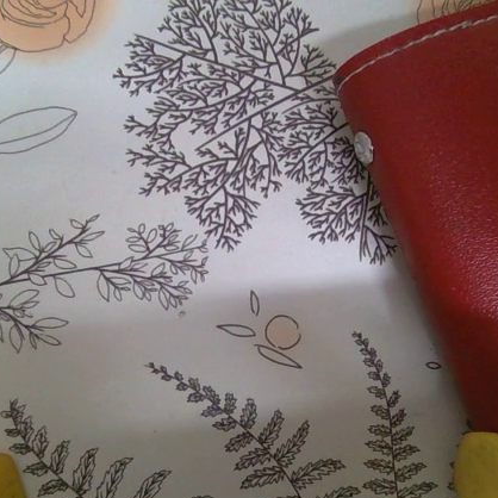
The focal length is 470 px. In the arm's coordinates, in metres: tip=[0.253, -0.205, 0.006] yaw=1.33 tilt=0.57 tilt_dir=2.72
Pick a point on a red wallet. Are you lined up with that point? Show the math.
Red wallet: at (473, 110)
Spot straight below the gripper: (233, 456)
Offset right in the picture ≈ 0.045 m
Offset up in the picture ≈ 0.067 m
Picture right, in the arm's axes = (cos(yaw), sin(yaw)) = (cos(1.33), sin(1.33)) = (0.238, 0.971)
Picture up, in the arm's axes = (-sin(yaw), cos(yaw)) = (-0.971, 0.238)
Move = offset right · picture right + offset up · picture up = 0.045 · (0.238, 0.971) + 0.067 · (-0.971, 0.238) = (-0.054, 0.060) m
New position = tip + move = (0.253, -0.205) + (-0.054, 0.060) = (0.199, -0.145) m
Distance to move = √((-0.054)² + 0.060²) = 0.081 m
Lined up (within 0.02 m)? 0.081 ≥ 0.02, so no
